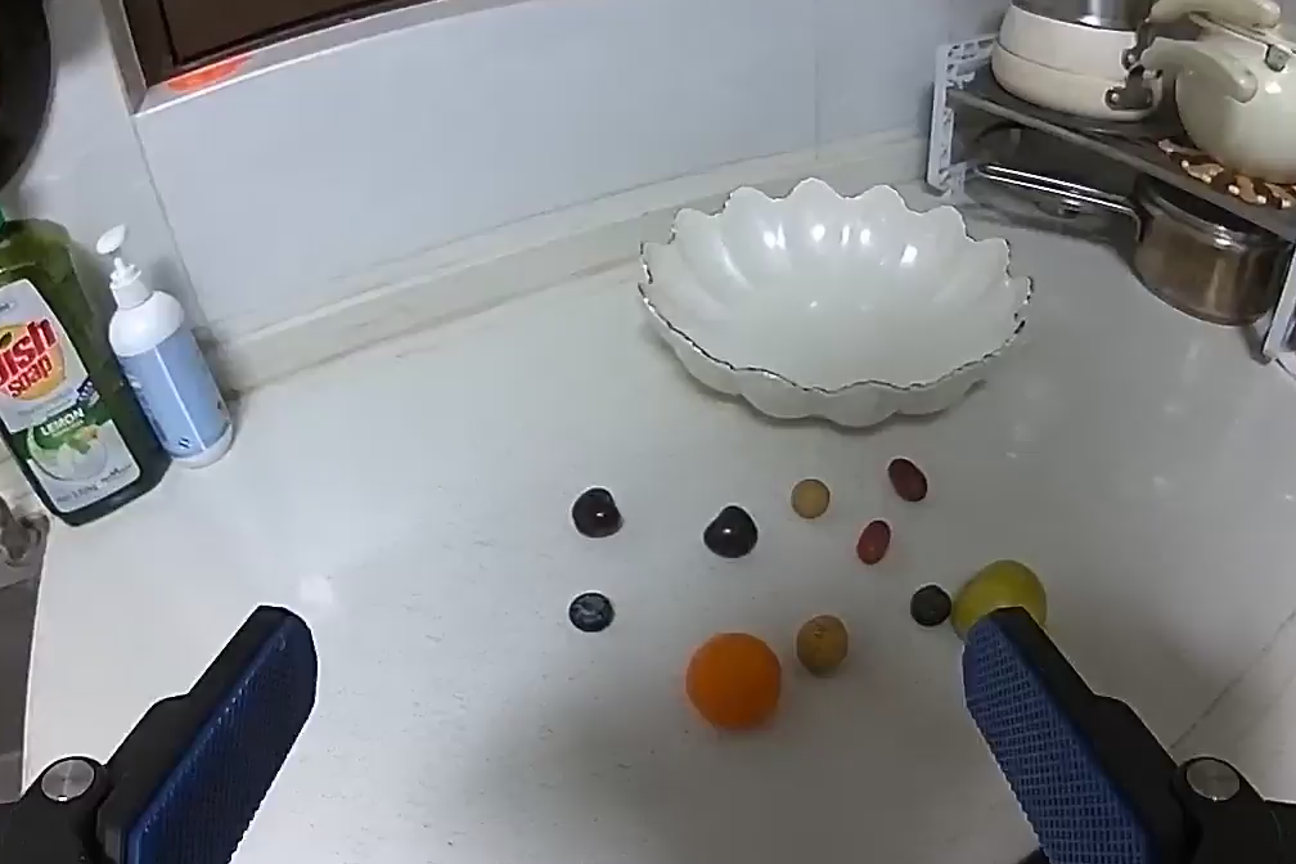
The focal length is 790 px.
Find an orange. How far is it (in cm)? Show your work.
Location: (737, 678)
Endpoints: (685, 680), (781, 680)
Apparent size = 781 - 685 = 96 px
True size ≈ 4.3 cm
Depth = focal length · true size / apparent size = 790 · 4.3 / 96 = 35.4 cm
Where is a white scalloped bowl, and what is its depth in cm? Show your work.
Location: (851, 311)
Endpoints: (641, 282), (1021, 323)
Apparent size = √((1021 - 641)² + (323 - 282)²) = 382 px
True size ≈ 27.2 cm
Depth = focal length · true size / apparent size = 790 · 27.2 / 382 = 56.3 cm
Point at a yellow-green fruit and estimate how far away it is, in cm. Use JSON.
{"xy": [1002, 584], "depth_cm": 34.6}
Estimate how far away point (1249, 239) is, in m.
0.50
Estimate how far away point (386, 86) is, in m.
0.54
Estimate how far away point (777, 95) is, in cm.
70.0
